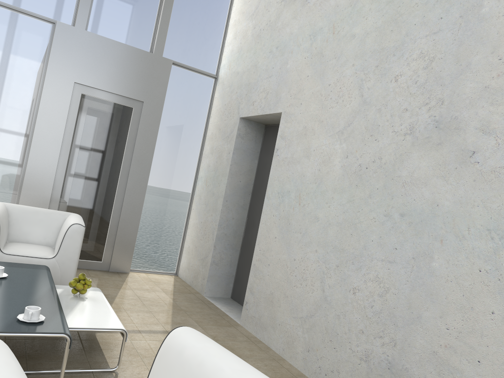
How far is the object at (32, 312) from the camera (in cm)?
226.4
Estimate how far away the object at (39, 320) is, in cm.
227.1
